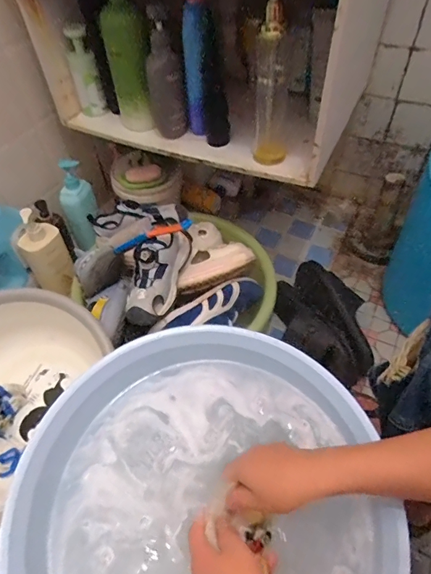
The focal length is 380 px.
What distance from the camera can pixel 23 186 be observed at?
0.936m

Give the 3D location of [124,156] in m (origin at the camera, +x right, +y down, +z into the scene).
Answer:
(-0.229, -0.328, 0.956)

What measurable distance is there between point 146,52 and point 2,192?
483mm

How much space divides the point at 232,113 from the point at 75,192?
1.336 feet

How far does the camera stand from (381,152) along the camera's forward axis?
1.027 metres

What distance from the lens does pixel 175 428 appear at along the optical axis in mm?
477

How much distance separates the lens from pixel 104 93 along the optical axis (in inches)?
31.87

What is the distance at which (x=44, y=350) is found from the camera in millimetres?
726

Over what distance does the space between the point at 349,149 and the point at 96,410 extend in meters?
0.958

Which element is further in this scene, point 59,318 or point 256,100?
point 59,318

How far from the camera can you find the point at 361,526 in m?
0.395

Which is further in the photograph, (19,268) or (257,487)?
(19,268)

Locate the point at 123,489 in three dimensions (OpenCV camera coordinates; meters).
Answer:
(-0.103, 0.229, 0.429)

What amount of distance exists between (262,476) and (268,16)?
59.7 centimetres

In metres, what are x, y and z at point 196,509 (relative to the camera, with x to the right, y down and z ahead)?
(-0.020, 0.241, 0.412)

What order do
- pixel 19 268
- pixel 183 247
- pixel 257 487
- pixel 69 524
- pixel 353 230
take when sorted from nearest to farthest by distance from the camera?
pixel 257 487, pixel 69 524, pixel 183 247, pixel 19 268, pixel 353 230

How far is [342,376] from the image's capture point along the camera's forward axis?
0.777 metres

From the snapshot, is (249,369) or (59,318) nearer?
(249,369)

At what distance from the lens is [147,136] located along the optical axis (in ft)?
2.676

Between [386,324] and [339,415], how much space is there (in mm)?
508

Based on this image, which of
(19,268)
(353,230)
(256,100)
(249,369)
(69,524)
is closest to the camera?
(69,524)

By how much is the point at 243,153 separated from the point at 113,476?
571 mm

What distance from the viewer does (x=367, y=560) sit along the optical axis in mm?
373
